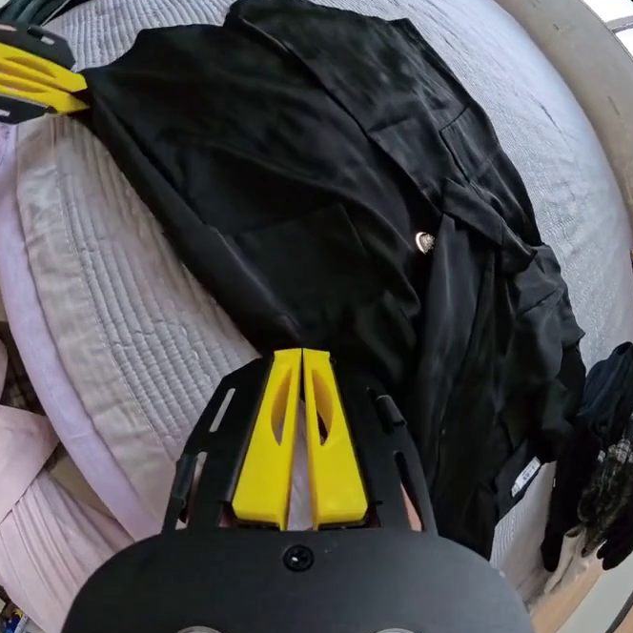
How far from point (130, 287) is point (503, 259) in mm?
370

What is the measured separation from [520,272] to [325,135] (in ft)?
0.873

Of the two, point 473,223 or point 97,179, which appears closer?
point 97,179

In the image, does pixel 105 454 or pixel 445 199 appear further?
pixel 445 199

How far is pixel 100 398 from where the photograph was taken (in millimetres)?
174

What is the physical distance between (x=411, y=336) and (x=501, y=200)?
271mm

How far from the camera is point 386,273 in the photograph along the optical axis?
22.0cm

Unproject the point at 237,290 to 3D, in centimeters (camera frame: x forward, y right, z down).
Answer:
(18.9, -5.7, -2.0)

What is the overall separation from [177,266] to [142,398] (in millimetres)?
110

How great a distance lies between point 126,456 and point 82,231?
0.203 meters

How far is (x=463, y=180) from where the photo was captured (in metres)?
0.277

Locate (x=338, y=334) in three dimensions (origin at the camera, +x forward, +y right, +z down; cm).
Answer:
(21.0, 1.8, 1.4)

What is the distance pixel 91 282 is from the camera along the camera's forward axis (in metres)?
0.174

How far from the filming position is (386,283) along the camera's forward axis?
0.220 m

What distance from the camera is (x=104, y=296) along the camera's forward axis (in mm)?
176

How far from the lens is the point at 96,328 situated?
0.578ft

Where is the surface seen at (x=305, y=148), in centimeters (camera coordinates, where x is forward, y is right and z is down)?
(20.4, -0.8, -14.2)

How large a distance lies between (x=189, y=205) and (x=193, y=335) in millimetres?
100

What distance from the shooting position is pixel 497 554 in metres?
0.315

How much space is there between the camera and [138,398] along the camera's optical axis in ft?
0.588

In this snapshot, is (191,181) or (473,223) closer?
(191,181)
